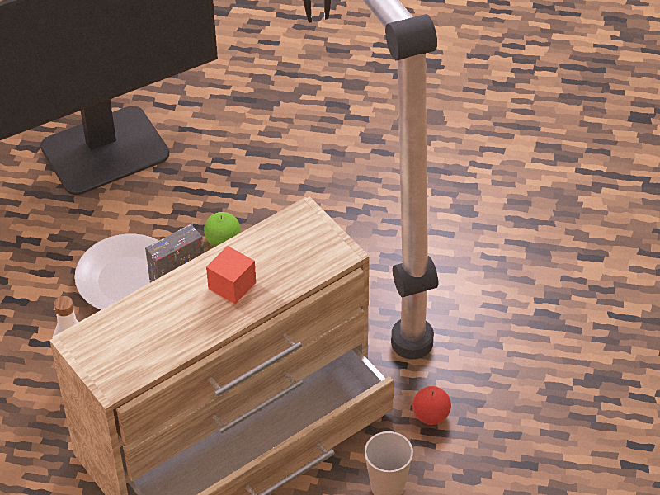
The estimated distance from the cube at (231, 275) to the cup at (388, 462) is 44 centimetres.
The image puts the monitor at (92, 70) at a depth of 326 centimetres.
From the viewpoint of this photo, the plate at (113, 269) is 323 centimetres away.
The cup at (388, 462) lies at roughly 292 centimetres from the camera.
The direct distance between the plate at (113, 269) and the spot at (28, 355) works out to 24 centimetres.
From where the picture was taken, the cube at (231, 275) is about 274 centimetres away.
